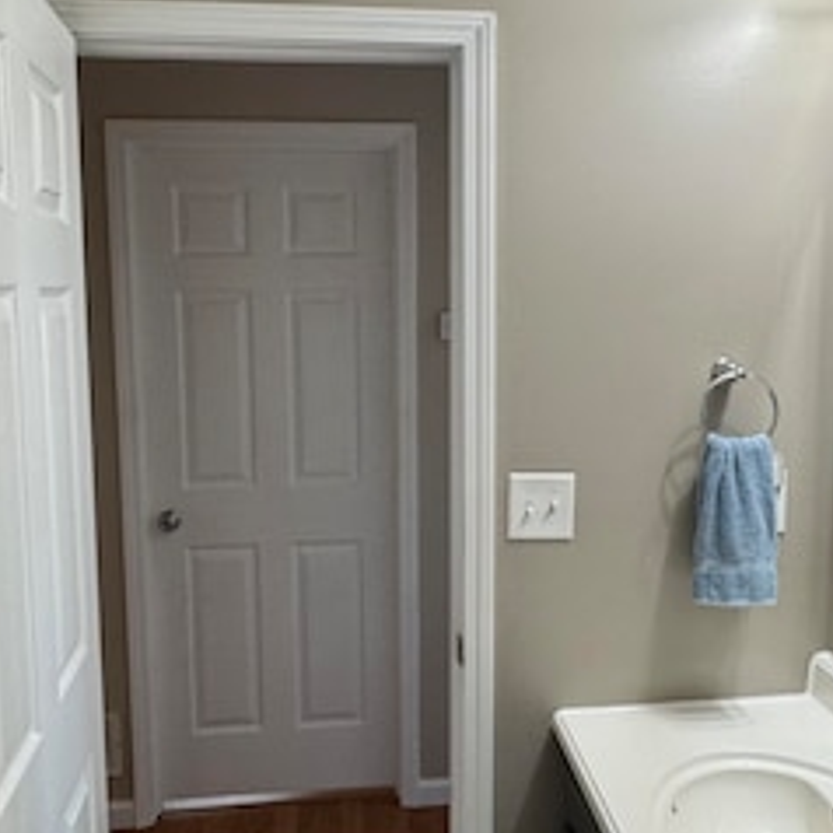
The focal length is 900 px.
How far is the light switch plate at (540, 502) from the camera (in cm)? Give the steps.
Endpoints: (540, 471), (540, 542)
True span ≈ 12.8 cm
Apparent span = 542 - 471 = 71 px
Depth = focal length × true span / apparent span = 900 × 12.8 / 71 = 162.3 cm
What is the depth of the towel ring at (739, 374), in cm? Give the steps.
Endpoints: (719, 356), (719, 430)
True span ≈ 13.4 cm
Apparent span = 430 - 356 = 74 px
Depth = focal length × true span / apparent span = 900 × 13.4 / 74 = 163.0 cm
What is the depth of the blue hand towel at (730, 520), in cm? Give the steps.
Endpoints: (738, 434), (733, 608)
True span ≈ 30.2 cm
Apparent span = √((738 - 733)² + (608 - 434)²) = 174 px
Depth = focal length × true span / apparent span = 900 × 30.2 / 174 = 156.2 cm
